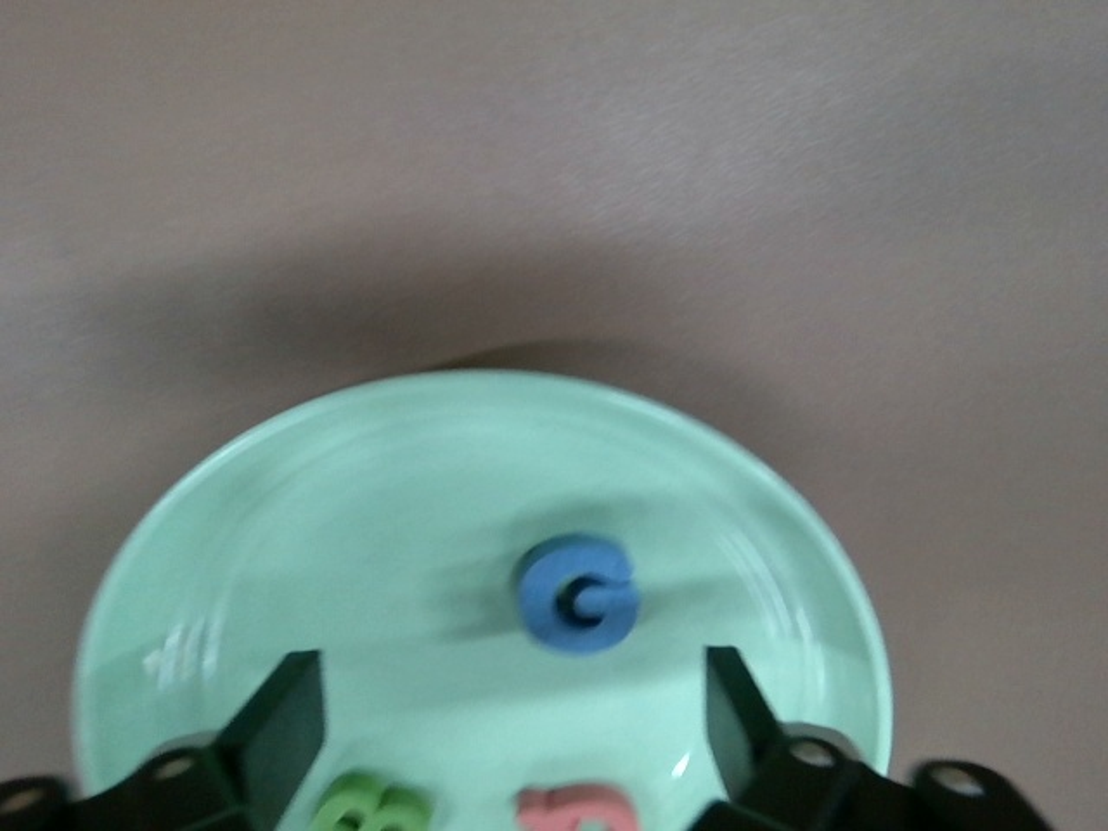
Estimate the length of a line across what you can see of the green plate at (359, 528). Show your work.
Physical span ≈ 17.5 cm
Edges: (96, 601), (868, 601)
Span in pixels = 868 - 96 = 772 px
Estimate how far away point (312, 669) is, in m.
0.144
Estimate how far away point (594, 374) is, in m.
0.166
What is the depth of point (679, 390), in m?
0.167
